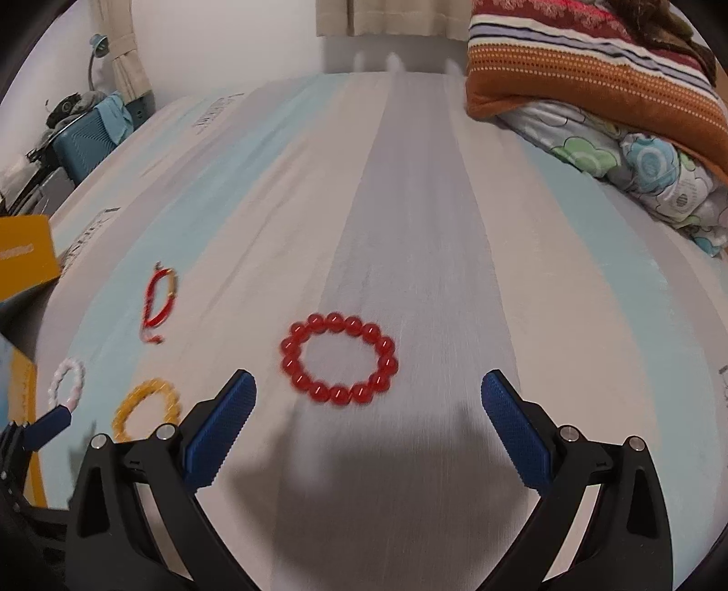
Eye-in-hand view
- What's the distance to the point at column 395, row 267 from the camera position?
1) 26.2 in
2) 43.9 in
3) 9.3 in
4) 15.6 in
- 3
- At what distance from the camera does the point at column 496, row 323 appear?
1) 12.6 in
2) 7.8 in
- 2
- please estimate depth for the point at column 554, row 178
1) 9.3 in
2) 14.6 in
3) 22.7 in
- 2
